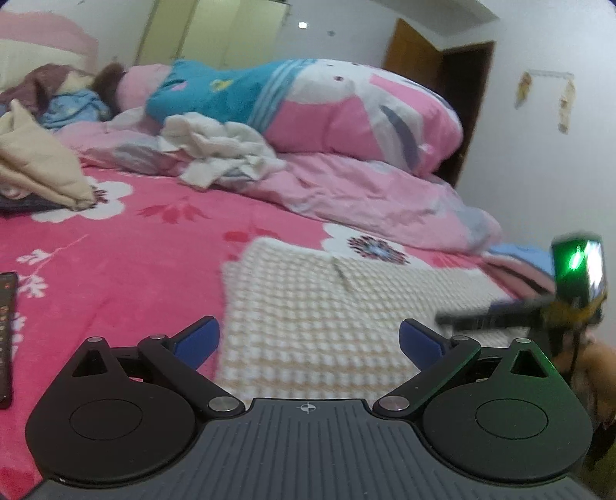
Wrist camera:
(1) Roughly how far is the point at (405, 52) from the point at (510, 58) in the actual scene, in cm? Just the number.
Solution: 96
(2) Not the pixel distance, the real one: how far is the point at (546, 264) from the point at (226, 194), in cm? Just the number.
Solution: 80
(3) Relative to the point at (226, 194), how far back does the point at (510, 58) sit, in cm? Just the number.
Solution: 77
(4) Between the point at (409, 346) and the point at (485, 147), what's the distance, in cm? Just the number.
Solution: 221
(5) Tell me the distance from the camera to the point at (405, 52). I need it in cm. Just the number.
Solution: 200
(6) The point at (409, 346) — depth, in cm? Just the number.
Solution: 12
(7) Which is further into the scene, the point at (485, 147) or the point at (119, 293)?
Solution: point at (485, 147)
